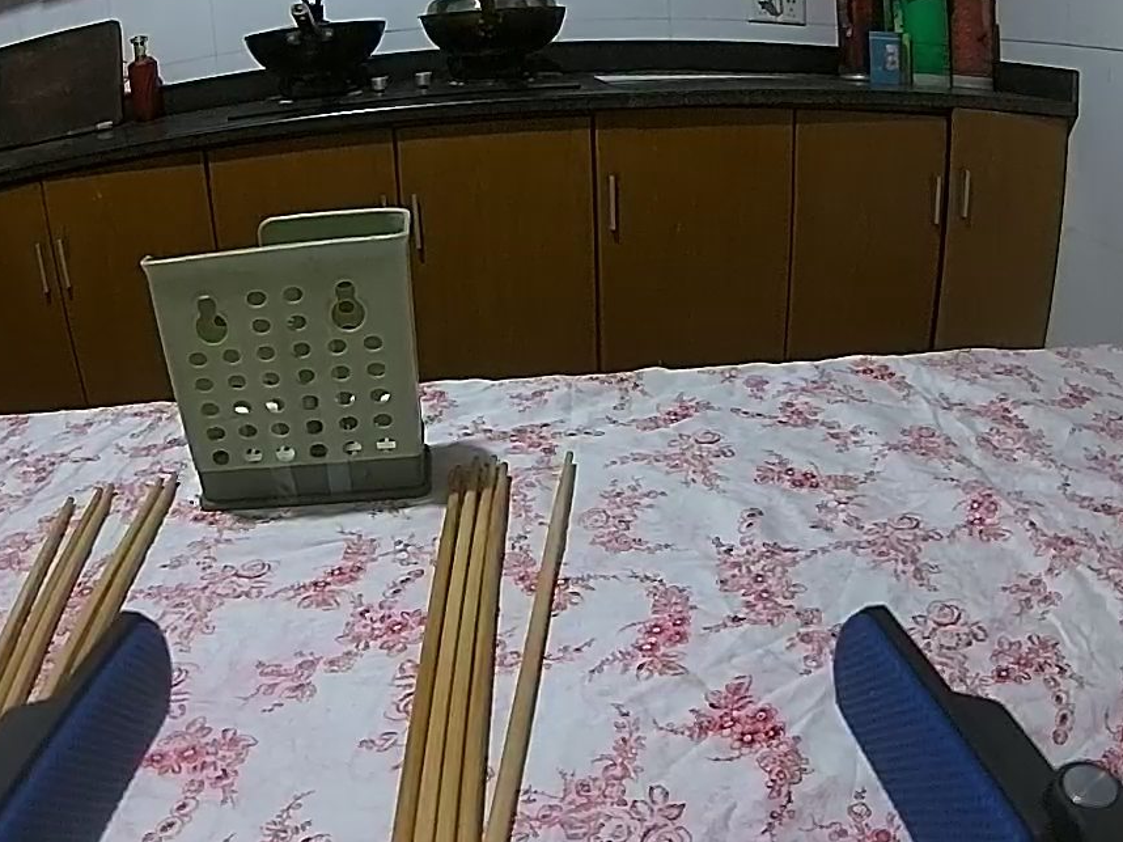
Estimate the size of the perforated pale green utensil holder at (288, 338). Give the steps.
Real size ≈ 15.9 cm
Opposite edges: (273, 218), (301, 505)
Size in the image = √((301 - 273)² + (505 - 218)²) = 288 px
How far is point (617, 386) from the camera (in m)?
0.556
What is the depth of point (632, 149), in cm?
151.3
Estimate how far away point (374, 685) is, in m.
0.302
